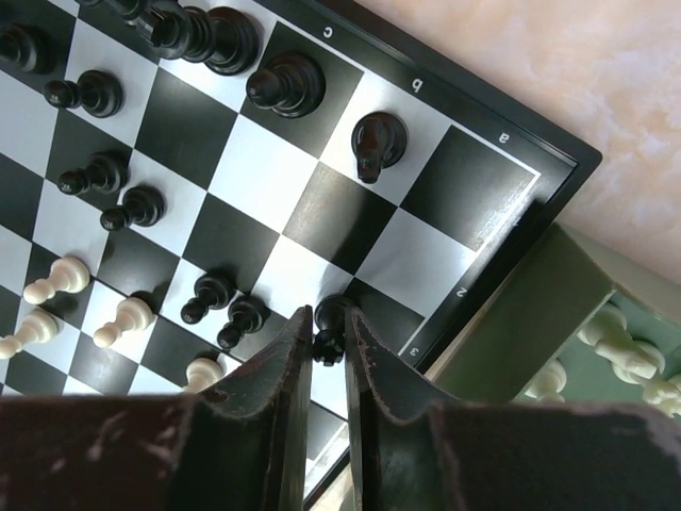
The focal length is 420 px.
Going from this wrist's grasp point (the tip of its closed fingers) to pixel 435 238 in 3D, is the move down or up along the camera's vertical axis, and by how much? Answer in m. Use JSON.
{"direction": "up", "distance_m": 0.027}

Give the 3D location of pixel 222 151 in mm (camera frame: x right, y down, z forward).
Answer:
(-42, -38, 147)

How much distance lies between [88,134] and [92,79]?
2.3cm

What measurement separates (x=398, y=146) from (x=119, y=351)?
159mm

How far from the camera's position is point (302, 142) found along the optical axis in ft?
0.463

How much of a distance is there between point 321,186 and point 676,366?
15.6 cm

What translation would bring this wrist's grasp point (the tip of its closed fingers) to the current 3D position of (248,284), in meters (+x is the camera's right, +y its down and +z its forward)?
(-0.033, -0.010, 0.018)

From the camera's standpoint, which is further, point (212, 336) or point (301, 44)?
point (212, 336)

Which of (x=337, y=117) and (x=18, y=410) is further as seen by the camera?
(x=337, y=117)

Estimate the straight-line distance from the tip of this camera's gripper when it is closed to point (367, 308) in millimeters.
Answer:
19

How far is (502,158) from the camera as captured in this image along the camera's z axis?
0.132 meters

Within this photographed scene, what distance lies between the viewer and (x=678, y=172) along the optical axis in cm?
13.8

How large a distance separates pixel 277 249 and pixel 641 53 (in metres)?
0.135

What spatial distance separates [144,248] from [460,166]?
0.127 m

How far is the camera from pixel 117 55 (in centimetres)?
14.1

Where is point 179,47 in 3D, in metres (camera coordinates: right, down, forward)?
(-0.039, -0.051, 0.100)

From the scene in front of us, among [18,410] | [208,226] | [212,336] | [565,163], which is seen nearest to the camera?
[18,410]

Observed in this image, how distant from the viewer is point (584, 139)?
140 mm

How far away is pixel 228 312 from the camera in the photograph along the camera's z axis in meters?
0.169

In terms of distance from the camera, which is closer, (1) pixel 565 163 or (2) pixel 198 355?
(1) pixel 565 163

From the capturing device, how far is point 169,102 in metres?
0.144

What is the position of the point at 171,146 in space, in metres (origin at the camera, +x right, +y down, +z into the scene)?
(-0.061, -0.041, 0.150)

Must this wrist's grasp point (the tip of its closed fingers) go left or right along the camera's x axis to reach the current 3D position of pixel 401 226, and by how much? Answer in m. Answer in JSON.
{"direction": "right", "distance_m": 0.025}

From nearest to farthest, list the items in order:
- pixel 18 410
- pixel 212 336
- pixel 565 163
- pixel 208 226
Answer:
pixel 18 410
pixel 565 163
pixel 208 226
pixel 212 336

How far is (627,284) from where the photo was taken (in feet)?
0.335

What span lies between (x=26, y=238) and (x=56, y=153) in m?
0.046

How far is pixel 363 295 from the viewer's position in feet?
0.523
